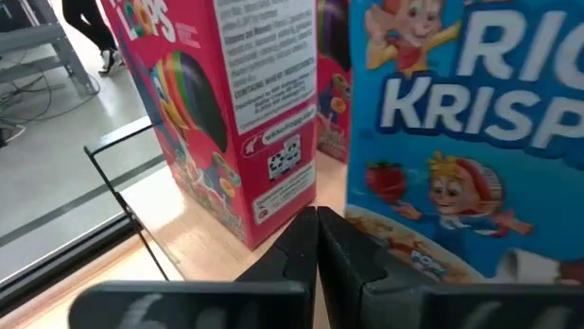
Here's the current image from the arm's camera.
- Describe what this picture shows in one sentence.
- A black gripper is in front of red and blue cereal boxes standing on a light wooden surface, with a person's legs in dark pants visible in the background.
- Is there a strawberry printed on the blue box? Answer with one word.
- Yes
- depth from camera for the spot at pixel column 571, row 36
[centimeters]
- 5.0 cm
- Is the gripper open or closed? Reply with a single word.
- Closed
